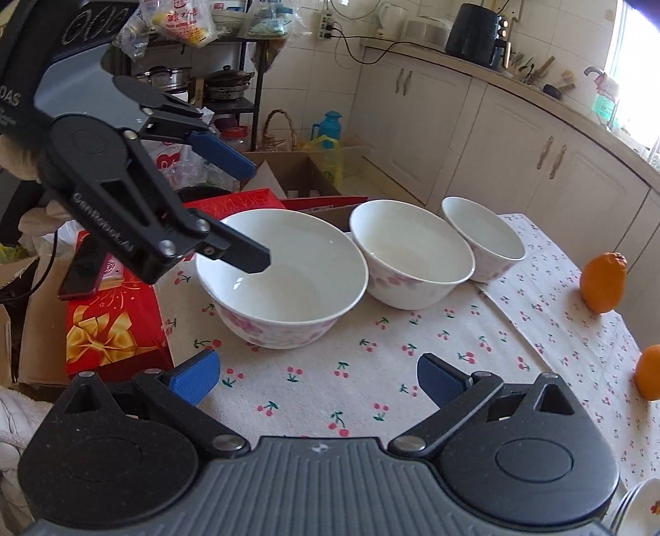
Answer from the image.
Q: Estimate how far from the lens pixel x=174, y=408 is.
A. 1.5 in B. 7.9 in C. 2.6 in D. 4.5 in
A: C.
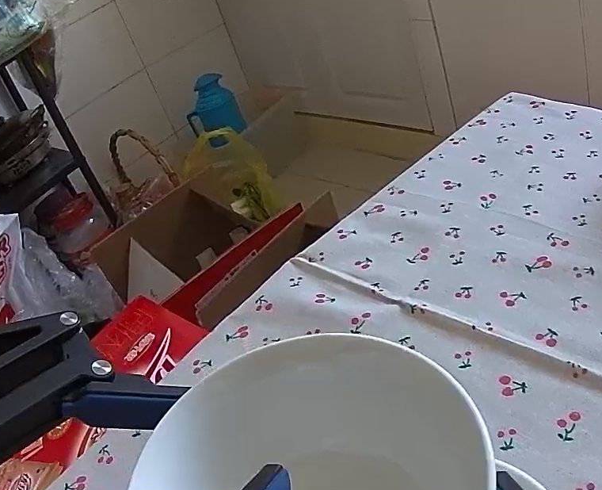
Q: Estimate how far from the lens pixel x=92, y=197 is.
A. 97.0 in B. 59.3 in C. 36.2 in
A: B.
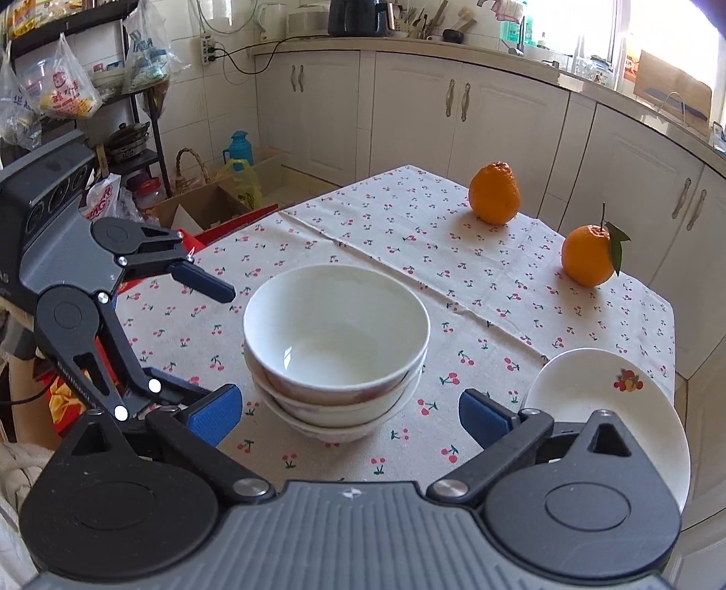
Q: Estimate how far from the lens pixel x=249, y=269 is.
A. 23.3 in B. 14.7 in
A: B.
